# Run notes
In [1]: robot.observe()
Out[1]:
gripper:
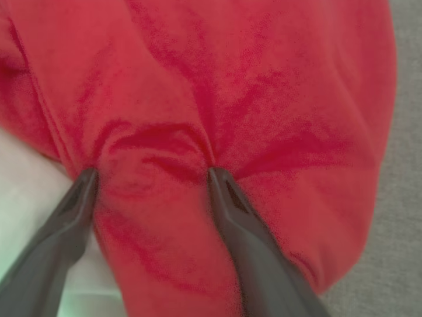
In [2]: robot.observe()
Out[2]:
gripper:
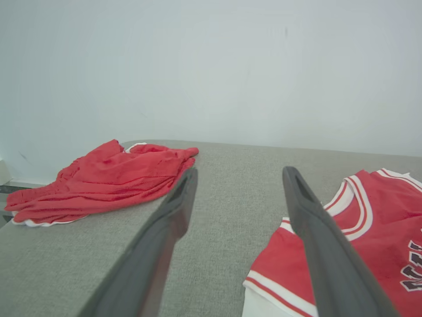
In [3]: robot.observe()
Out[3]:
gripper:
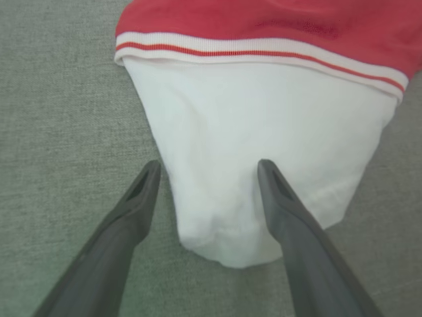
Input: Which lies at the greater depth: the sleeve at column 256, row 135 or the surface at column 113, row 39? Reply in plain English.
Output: Of the sleeve at column 256, row 135 and the surface at column 113, row 39, the one sitting further away is the surface at column 113, row 39.
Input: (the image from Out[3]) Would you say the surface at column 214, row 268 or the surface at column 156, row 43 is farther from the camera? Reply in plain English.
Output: As for the surface at column 214, row 268 and the surface at column 156, row 43, the farther away is the surface at column 156, row 43.
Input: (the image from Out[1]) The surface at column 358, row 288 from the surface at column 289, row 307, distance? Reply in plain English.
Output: The distance of the surface at column 358, row 288 from the surface at column 289, row 307 is about 5.7 centimeters.
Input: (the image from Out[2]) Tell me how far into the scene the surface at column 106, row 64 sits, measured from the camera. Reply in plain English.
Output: Measured from the camera, the surface at column 106, row 64 is 61.8 centimeters away.
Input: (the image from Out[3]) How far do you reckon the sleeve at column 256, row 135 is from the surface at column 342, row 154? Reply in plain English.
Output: From the sleeve at column 256, row 135 to the surface at column 342, row 154 it is 4.1 centimeters.
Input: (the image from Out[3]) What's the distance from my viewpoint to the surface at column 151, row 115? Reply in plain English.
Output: The surface at column 151, row 115 is at a depth of 11.6 centimeters.
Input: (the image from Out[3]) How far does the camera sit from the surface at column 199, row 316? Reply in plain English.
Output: The estimated depth of the surface at column 199, row 316 from the camera is 9.0 centimeters.
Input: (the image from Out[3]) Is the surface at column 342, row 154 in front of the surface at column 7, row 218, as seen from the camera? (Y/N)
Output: N
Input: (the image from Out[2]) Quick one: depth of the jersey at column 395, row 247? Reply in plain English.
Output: From where the picture was taken, the jersey at column 395, row 247 is about 18.9 centimeters away.
